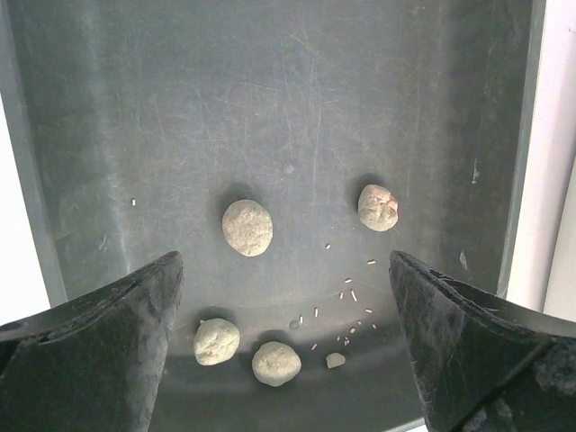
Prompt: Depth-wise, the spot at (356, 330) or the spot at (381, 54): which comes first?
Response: Depth-wise, of the spot at (356, 330) and the spot at (381, 54), the nearer is the spot at (381, 54).

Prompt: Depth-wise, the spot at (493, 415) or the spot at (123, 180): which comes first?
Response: Depth-wise, of the spot at (493, 415) and the spot at (123, 180), the nearer is the spot at (493, 415).

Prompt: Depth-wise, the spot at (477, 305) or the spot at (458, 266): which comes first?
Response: Depth-wise, of the spot at (477, 305) and the spot at (458, 266), the nearer is the spot at (477, 305).

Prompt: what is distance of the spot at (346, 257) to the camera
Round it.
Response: The spot at (346, 257) has a depth from the camera of 0.26 m.

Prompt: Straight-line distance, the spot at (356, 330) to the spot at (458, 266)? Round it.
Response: The straight-line distance between the spot at (356, 330) and the spot at (458, 266) is 0.09 m.

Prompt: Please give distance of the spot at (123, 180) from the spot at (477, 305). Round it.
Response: The distance from the spot at (123, 180) to the spot at (477, 305) is 0.20 m.

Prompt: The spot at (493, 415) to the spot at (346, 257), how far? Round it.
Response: Straight-line distance, the spot at (493, 415) to the spot at (346, 257): 0.18 m.

